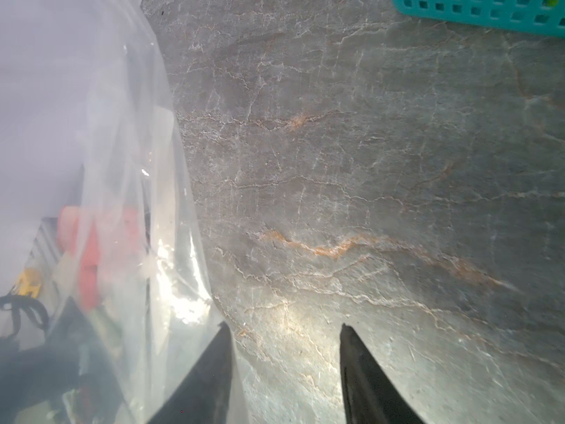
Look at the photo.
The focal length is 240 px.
How far forward is the teal basket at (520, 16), measured from the fingertips along where the gripper points? Answer: 3.9 in
Q: lateral offset of the teal basket from the end effector's fingertips. Answer: 5.2 in to the right
State the up/down offset of the teal basket from the gripper's pointing line in the gripper's own frame. Answer: 4.5 in up
